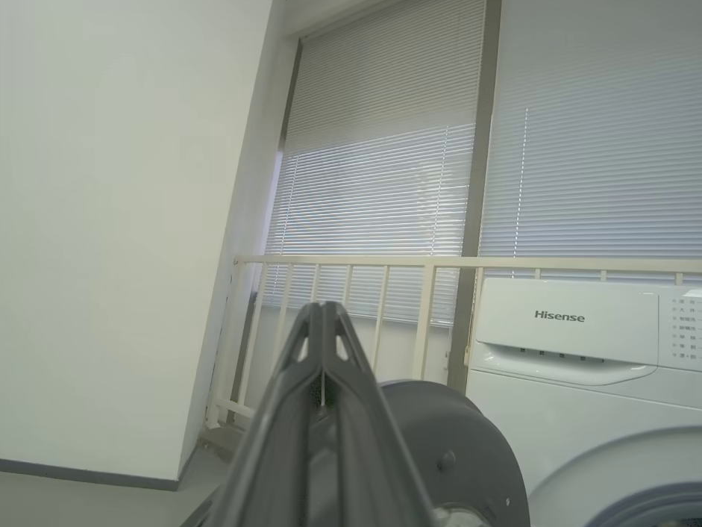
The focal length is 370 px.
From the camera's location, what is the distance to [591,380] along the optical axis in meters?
0.447

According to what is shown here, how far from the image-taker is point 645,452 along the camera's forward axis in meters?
0.410

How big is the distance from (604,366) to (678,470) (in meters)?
0.125

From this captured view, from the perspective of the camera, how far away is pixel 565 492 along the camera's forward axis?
43.6 cm

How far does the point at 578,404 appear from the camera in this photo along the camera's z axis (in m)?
0.447

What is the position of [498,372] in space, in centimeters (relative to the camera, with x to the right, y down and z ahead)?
(20.1, 15.0, 50.2)

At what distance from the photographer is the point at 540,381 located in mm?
474

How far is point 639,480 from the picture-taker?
0.407m

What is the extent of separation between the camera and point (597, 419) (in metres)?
0.433

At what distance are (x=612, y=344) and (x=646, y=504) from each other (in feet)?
0.581

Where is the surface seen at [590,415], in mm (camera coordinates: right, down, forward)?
(284, 181, 438)

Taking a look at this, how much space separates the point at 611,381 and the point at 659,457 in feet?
0.294

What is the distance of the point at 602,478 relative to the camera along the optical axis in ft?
1.388

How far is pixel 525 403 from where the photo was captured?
0.475 meters

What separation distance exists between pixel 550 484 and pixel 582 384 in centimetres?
12.7

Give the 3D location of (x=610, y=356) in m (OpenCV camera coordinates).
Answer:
(0.307, 0.111, 0.442)
